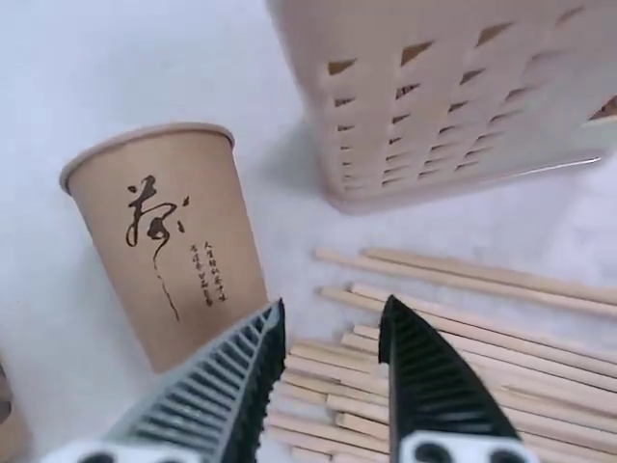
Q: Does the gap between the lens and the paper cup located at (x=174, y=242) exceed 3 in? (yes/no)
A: Yes
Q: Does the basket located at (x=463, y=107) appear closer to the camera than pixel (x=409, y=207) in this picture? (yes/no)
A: Yes
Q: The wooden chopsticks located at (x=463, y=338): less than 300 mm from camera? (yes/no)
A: Yes
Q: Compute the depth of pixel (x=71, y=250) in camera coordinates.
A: 23.2 cm
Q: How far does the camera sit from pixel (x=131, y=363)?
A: 21.7 cm
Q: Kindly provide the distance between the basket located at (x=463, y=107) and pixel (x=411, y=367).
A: 7.2 cm
